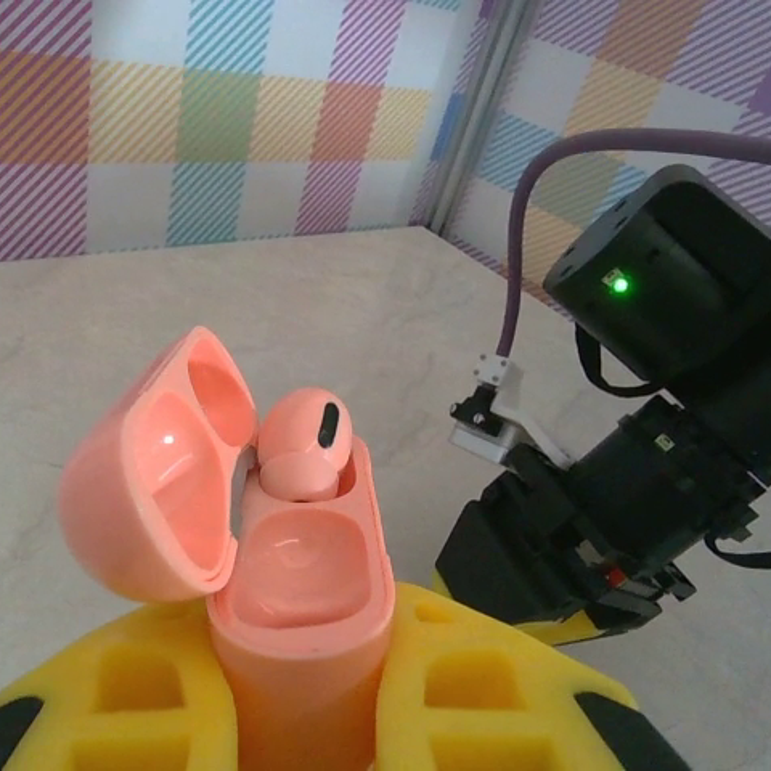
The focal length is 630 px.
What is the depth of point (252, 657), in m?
0.06
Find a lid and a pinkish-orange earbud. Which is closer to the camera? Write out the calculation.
Lid: pixel (146, 481), depth ≈ 6.5 cm
Pinkish-orange earbud: pixel (304, 445), depth ≈ 9.3 cm
Comparison: 6.5 < 9.3
Answer: lid
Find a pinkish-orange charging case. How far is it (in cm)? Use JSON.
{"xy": [297, 590], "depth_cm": 7.3}
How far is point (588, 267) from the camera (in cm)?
24.0
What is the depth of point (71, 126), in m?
0.54
